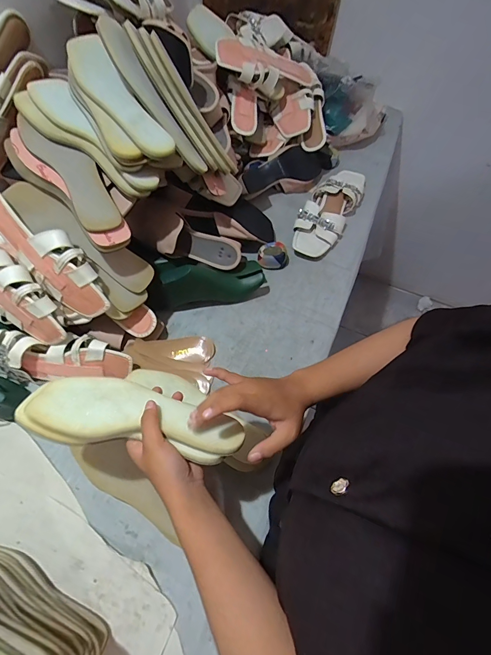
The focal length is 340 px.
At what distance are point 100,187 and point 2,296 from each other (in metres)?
0.22

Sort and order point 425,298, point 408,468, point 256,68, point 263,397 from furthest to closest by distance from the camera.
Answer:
1. point 425,298
2. point 256,68
3. point 263,397
4. point 408,468

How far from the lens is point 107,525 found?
0.51 meters

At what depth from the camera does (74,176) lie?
50.6 cm

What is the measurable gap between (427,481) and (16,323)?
0.60 metres

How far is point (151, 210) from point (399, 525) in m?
0.62

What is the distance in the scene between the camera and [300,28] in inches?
33.08

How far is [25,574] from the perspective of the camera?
1.448 feet

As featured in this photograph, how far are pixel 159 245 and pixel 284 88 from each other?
450 millimetres

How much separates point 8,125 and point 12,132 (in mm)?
30

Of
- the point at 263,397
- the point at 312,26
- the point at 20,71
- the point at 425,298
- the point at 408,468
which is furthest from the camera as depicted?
the point at 425,298

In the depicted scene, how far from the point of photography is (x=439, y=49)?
69.4 centimetres

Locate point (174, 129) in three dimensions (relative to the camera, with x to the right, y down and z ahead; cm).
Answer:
(-11.0, -30.8, 52.6)

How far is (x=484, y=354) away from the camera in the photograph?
245 mm

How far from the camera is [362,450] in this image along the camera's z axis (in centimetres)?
26.3

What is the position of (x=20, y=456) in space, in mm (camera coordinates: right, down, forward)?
(-364, 208, 545)

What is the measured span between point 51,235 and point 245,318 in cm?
35.9

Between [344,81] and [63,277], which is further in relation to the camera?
[344,81]

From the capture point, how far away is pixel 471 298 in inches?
57.43

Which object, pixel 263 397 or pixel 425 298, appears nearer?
pixel 263 397

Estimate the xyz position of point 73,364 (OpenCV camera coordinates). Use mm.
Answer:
(-288, 63, 566)

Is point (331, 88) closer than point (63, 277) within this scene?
No

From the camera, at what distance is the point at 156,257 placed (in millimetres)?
659
